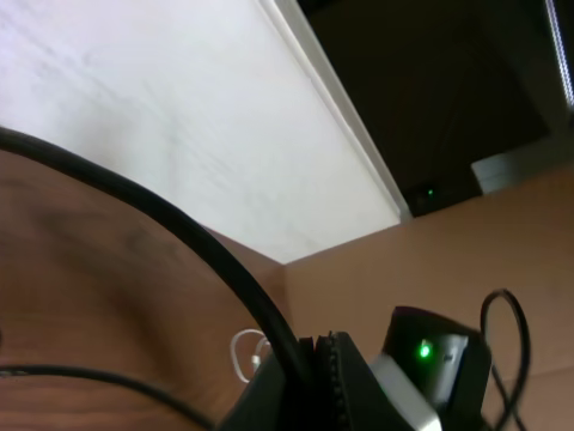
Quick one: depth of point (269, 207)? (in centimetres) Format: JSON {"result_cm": 80.8}
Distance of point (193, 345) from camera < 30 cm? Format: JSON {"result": false}
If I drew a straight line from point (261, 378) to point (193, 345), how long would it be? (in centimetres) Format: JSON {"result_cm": 65.0}
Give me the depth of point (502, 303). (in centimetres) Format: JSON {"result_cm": 83.1}
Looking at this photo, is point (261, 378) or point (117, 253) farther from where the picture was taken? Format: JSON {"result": "point (117, 253)"}
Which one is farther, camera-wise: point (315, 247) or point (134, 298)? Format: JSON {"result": "point (315, 247)"}
